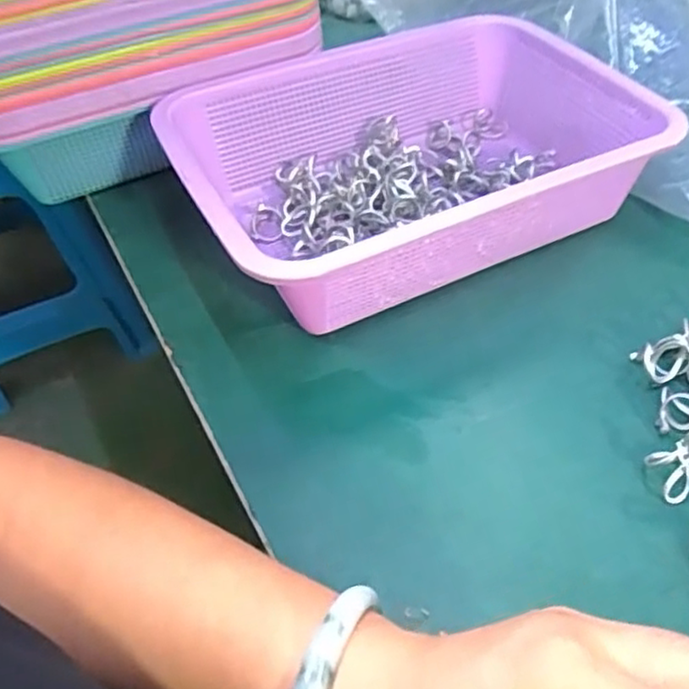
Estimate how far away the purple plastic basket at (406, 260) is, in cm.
46.7
